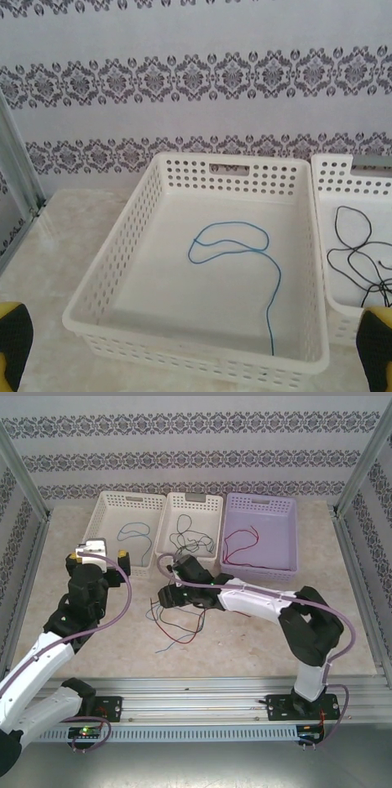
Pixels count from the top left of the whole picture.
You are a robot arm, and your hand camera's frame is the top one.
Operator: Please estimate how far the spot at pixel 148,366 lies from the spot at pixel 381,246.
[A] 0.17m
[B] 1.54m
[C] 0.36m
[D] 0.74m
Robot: C
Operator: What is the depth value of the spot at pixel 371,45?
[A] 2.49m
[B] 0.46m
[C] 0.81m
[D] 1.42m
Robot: B
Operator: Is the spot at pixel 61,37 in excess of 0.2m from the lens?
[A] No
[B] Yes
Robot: B
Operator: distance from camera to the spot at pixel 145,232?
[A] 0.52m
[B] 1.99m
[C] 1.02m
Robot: A
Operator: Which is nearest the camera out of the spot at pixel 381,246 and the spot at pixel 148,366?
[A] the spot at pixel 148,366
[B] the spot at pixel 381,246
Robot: A
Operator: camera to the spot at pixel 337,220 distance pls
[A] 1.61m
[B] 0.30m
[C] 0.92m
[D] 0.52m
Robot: D
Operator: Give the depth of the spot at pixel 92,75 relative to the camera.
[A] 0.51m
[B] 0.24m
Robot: A
